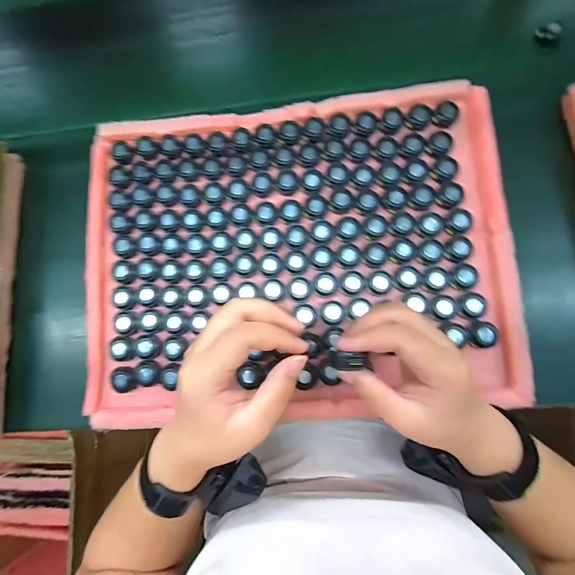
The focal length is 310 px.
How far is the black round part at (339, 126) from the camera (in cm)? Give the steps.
Edges: (339, 113), (339, 137)
Actual span ≈ 2.9 cm
Span in pixels = 137 - 113 = 24 px
Depth = focal length * actual span / span in pixels = 310 * 2.9 / 24 = 37.5 cm
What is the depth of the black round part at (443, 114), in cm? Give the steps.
Edges: (431, 114), (458, 114)
Actual span ≈ 3.2 cm
Span in pixels = 458 - 431 = 27 px
Depth = focal length * actual span / span in pixels = 310 * 3.2 / 27 = 36.7 cm
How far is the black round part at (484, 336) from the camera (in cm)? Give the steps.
Edges: (470, 334), (498, 334)
Actual span ≈ 3.0 cm
Span in pixels = 498 - 470 = 28 px
Depth = focal length * actual span / span in pixels = 310 * 3.0 / 28 = 33.2 cm
